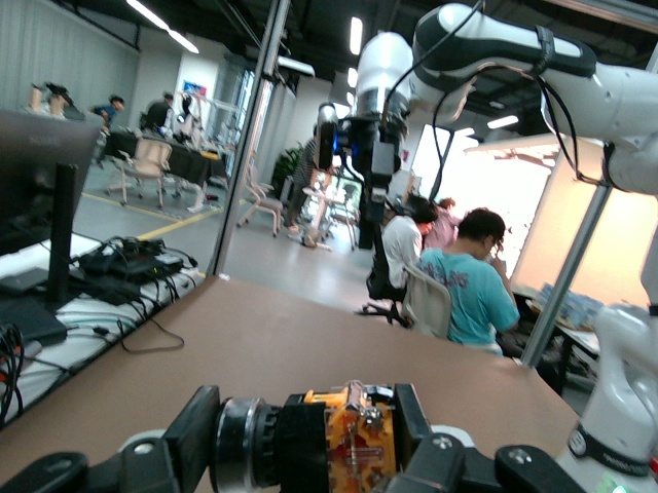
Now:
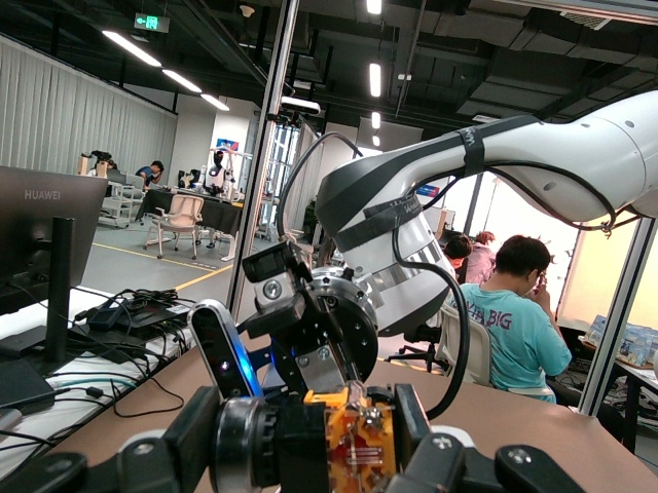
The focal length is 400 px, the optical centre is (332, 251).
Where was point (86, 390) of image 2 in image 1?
[93, 328]
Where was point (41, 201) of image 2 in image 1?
[43, 146]
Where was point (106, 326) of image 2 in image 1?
[101, 270]
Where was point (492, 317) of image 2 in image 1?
[452, 277]
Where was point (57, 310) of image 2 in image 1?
[59, 253]
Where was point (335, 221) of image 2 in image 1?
moved
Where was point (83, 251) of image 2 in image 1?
[76, 196]
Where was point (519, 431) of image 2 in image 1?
[471, 376]
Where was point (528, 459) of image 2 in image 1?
on the gripper
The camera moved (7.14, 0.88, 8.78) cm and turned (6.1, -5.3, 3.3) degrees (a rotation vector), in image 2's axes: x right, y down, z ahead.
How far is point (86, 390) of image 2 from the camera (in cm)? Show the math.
Same point in image 1: (93, 328)
Lens distortion: small
With the camera's turn undone = (93, 328) rotated by (-6.1, 5.3, -3.3) degrees = (141, 381)
Disparity in x = 141 − 86 = 55 px
Pixels from centre = 141 − 332 = -191 px
Depth = (focal length × move right − pixels from centre × move ahead) ÷ disparity = (400 × 7.14 − (-191) × 8.78) ÷ 55 = (2856 − (-1676.98)) ÷ 55 = 4532.98 ÷ 55 = 82.4 cm
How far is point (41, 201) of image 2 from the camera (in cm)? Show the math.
Same point in image 1: (43, 146)
Lens distortion: small
With the camera's turn undone = (43, 146) rotated by (-6.1, 5.3, -3.3) degrees = (97, 210)
Disparity in x = 97 − 41 = 56 px
Pixels from centre = 97 − 332 = -235 px
Depth = (focal length × move right − pixels from centre × move ahead) ÷ disparity = (400 × 7.14 − (-235) × 8.78) ÷ 56 = (2856 − (-2063.3)) ÷ 56 = 4919.3 ÷ 56 = 87.8 cm
